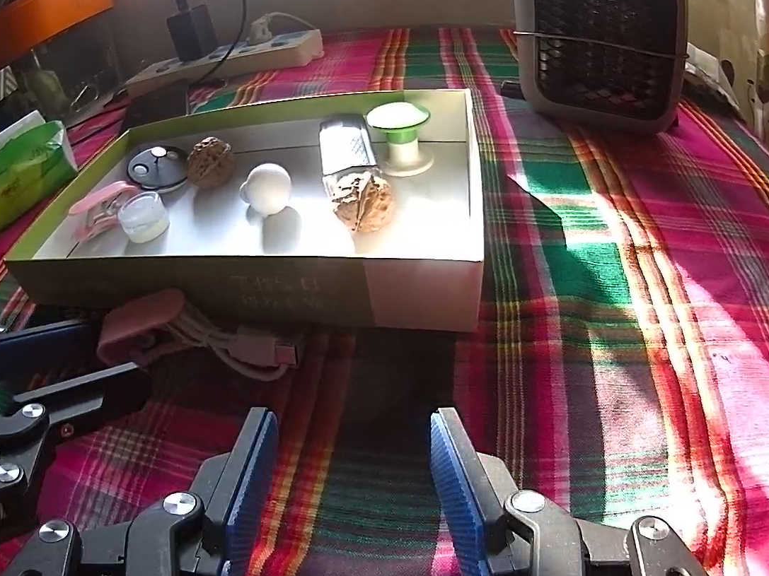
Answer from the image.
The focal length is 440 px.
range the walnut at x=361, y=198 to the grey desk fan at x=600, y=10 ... 181 mm
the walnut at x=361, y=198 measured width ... 25 mm
